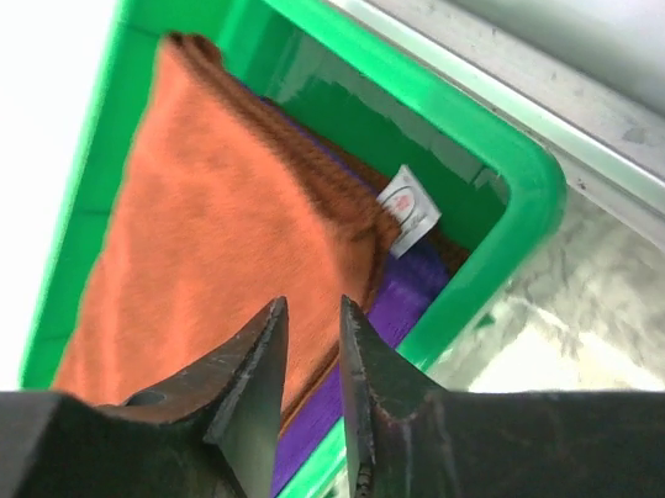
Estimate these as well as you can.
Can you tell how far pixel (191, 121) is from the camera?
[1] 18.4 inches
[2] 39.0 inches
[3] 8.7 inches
3
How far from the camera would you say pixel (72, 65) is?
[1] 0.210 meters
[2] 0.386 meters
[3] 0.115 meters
2
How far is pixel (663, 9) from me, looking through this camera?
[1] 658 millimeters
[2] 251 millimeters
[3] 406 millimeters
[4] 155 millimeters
4
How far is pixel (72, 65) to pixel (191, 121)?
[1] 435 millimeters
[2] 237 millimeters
2
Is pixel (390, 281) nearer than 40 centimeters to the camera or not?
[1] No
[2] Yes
2
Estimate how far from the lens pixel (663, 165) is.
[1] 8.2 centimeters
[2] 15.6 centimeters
2
